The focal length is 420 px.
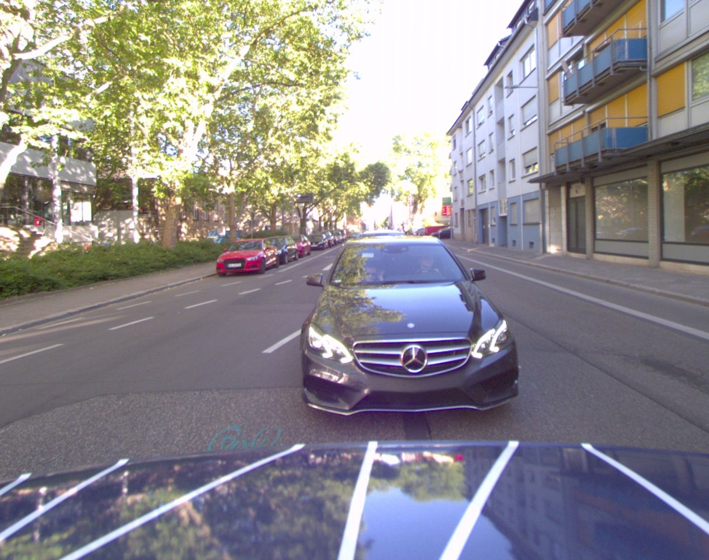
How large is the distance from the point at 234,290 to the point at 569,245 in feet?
48.3

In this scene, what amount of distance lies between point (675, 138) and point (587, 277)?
14.9 ft

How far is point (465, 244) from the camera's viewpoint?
1461 inches

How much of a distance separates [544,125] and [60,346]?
837 inches

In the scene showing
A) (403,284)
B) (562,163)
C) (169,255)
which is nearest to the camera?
(403,284)

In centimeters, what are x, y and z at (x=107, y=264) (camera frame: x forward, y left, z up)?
(1489, 851, 63)

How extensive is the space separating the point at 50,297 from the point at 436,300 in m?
11.4

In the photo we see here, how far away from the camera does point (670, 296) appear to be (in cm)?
916

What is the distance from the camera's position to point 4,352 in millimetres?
7107

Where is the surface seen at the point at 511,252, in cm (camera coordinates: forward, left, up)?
(2362, -917, 163)

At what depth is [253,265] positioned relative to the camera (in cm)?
1614

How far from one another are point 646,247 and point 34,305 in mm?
17611

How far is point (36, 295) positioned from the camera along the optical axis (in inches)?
443

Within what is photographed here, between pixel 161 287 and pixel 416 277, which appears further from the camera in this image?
pixel 161 287

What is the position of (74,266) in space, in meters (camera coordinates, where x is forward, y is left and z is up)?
(13.17, 8.52, 0.50)

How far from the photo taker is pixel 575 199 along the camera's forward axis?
1766 centimetres

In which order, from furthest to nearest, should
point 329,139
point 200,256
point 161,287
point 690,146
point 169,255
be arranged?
point 329,139 > point 200,256 > point 169,255 > point 161,287 > point 690,146

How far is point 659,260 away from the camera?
40.8 ft

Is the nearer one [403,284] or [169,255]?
[403,284]

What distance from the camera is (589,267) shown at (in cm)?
1465

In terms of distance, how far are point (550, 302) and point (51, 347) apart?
9.50 meters

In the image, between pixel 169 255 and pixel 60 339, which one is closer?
pixel 60 339

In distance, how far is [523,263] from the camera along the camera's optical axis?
18.3m
